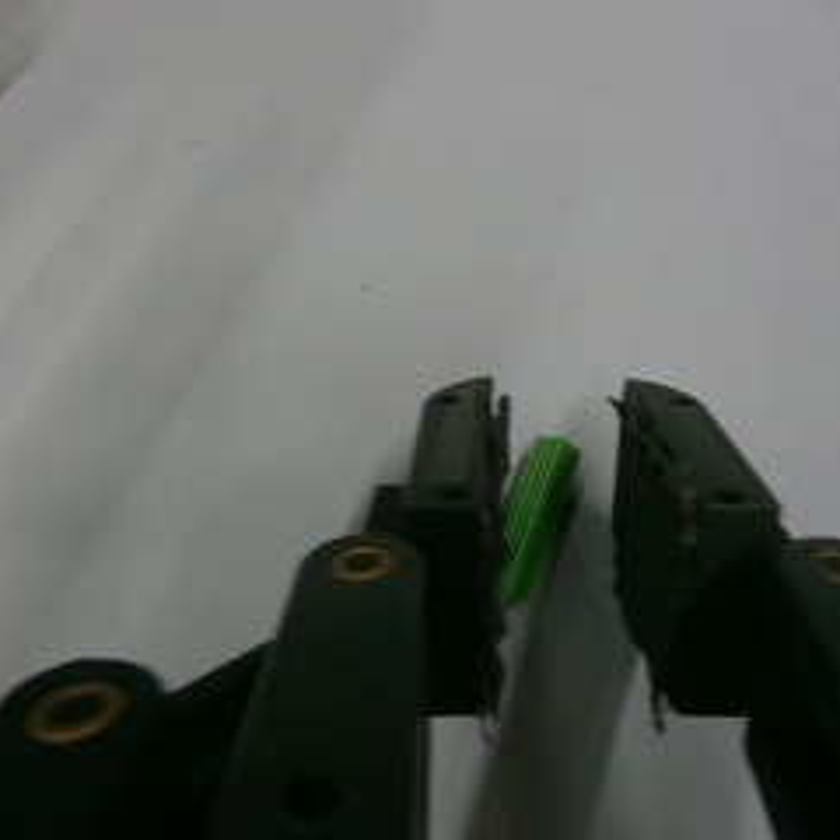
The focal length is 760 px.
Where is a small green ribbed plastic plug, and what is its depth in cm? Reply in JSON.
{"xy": [540, 502], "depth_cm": 10.9}
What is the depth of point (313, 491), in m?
0.112
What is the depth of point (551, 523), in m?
0.110
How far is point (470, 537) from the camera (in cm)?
7.3
